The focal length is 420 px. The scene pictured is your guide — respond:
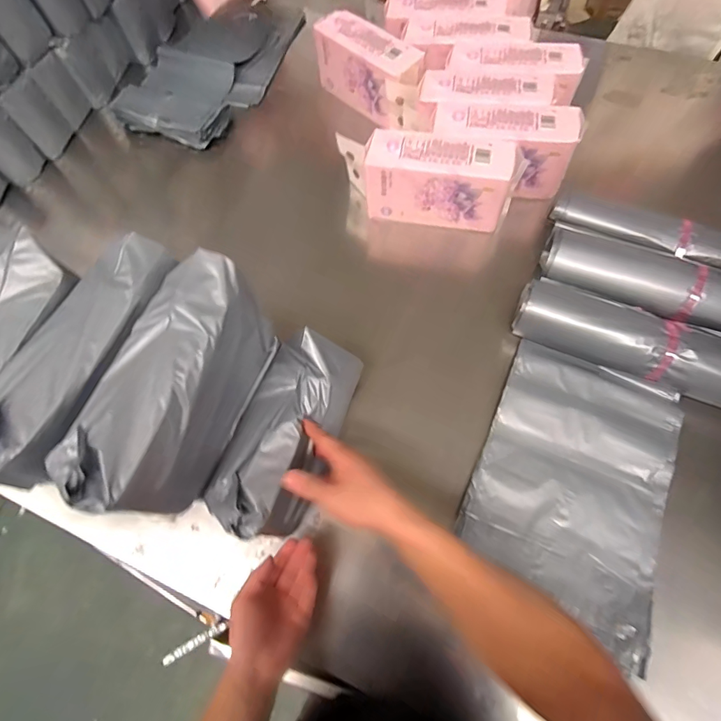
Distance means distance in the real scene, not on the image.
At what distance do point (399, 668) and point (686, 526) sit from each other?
2.356 feet

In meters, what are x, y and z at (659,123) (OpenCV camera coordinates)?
(0.766, -0.608, 1.064)

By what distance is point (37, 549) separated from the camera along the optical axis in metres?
1.429

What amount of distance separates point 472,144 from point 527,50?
282 mm

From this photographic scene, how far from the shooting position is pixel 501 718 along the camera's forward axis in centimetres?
50.3

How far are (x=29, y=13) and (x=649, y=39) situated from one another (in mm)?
1379

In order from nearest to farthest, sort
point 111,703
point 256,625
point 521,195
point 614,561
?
point 256,625 < point 614,561 < point 521,195 < point 111,703

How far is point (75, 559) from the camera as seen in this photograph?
4.895ft

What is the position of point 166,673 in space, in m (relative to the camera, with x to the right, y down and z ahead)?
(-0.697, 1.123, 1.490)

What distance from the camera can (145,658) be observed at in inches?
58.41

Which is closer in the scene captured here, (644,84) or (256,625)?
(256,625)

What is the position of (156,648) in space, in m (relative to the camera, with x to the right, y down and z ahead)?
(-0.751, 1.058, 1.525)

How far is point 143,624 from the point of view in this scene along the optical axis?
1523 millimetres

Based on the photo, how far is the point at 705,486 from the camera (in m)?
0.841

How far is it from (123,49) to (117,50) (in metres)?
0.017

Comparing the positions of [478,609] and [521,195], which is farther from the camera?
[521,195]

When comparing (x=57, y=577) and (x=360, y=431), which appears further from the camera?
(x=57, y=577)

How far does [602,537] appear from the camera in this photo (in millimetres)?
569

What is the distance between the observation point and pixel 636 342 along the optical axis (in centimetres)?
60.4

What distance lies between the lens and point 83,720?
142.4 cm

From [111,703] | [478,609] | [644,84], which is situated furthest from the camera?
[111,703]

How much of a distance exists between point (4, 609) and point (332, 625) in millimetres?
1492

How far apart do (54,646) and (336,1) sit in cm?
229.2
